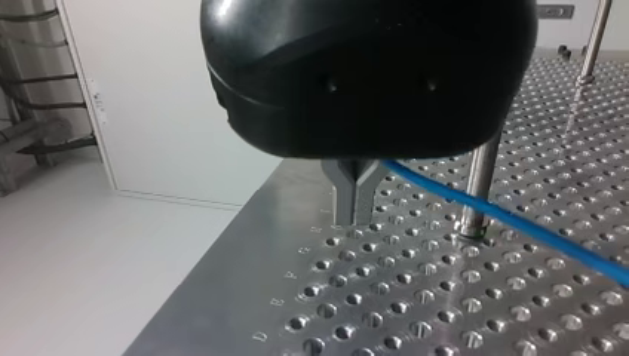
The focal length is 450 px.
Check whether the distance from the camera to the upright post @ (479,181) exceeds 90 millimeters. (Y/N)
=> Y.
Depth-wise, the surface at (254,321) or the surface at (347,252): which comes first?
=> The surface at (254,321).
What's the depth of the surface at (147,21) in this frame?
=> Around 1264 millimeters.
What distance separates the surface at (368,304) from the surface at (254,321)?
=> Around 50 millimeters.
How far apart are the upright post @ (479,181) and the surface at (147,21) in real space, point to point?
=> Around 1269 millimeters.
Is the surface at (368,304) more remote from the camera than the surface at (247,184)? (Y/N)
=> N.
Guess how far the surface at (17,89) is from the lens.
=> Around 1659 millimeters.
